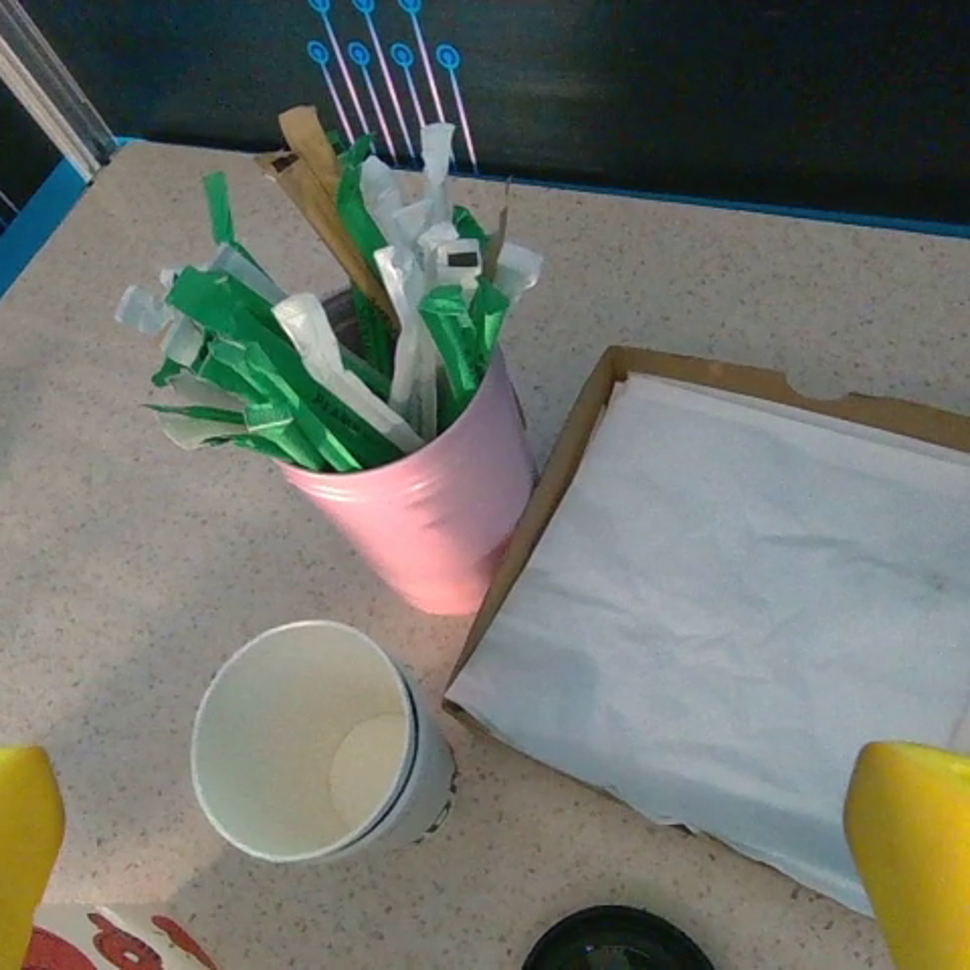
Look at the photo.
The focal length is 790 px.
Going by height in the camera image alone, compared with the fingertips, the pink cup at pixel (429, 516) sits higher.
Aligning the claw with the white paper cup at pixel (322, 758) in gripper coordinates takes 5.9 cm to the left and 21.3 cm down.
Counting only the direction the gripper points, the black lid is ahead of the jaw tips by 14.1 cm.
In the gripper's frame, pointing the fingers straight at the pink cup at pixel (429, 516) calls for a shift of 0.7 cm to the left and 8.6 cm down.
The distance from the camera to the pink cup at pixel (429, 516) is 33.8 cm.
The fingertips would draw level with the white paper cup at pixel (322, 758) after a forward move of 21.9 cm.
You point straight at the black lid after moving 6.6 cm to the right and 23.5 cm down.
